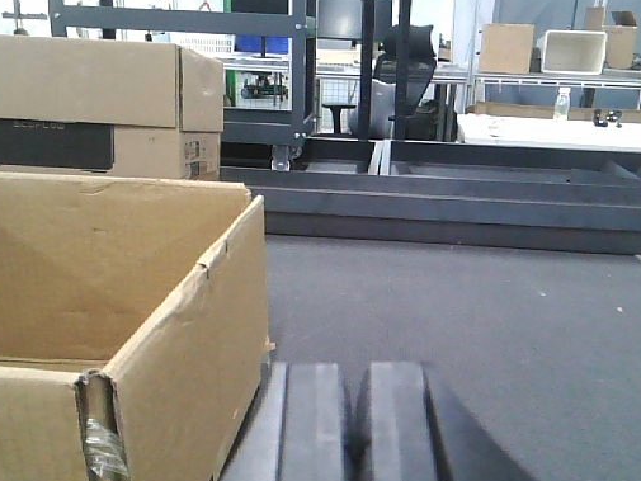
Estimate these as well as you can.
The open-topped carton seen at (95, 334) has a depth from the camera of 64.2 cm.
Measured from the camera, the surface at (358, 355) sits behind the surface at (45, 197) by 9.2 cm.
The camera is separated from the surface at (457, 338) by 72.5 cm.
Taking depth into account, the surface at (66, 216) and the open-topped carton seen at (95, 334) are 12.5 cm apart.
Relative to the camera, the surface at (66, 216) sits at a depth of 59.9 cm.
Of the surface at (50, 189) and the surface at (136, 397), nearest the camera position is the surface at (136, 397).
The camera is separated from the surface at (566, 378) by 64.5 cm.
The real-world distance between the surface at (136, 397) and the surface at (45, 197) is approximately 35.7 cm.
